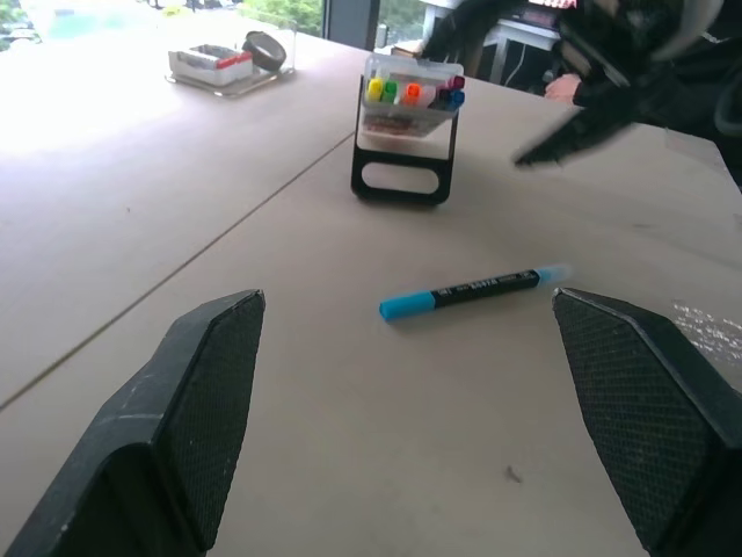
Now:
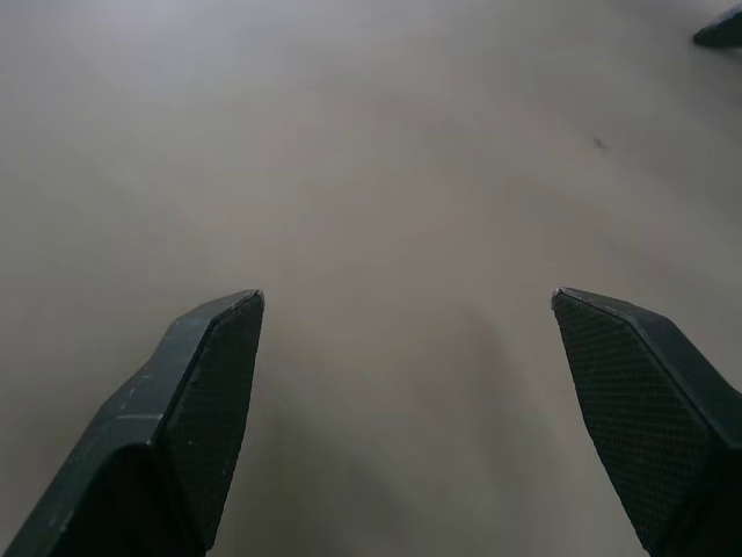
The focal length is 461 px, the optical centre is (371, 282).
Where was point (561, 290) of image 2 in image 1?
on the gripper
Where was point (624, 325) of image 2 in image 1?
on the gripper
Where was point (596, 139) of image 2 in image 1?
[504, 475]
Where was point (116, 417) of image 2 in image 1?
on the gripper
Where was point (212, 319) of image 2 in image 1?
on the gripper
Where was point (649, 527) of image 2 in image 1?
on the gripper
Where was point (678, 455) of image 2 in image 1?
on the gripper
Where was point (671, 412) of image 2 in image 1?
on the gripper
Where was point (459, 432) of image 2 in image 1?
out of view
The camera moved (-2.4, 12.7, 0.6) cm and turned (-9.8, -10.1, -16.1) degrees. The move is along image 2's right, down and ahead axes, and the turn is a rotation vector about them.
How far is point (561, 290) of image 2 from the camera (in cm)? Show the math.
Match in image 1: it moves with the camera, so can't triangulate
Depth by eye ≈ 10.3 cm
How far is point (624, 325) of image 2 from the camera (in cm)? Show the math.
Match in image 1: it moves with the camera, so can't triangulate
Depth by eye ≈ 7.3 cm
